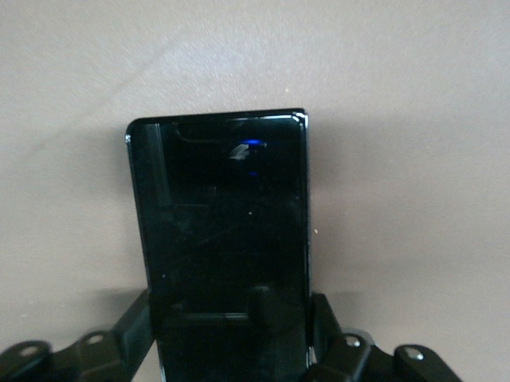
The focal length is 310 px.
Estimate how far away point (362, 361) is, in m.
0.098
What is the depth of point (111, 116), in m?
0.127
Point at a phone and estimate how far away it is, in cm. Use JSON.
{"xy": [220, 179], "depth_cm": 11.6}
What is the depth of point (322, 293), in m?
0.148
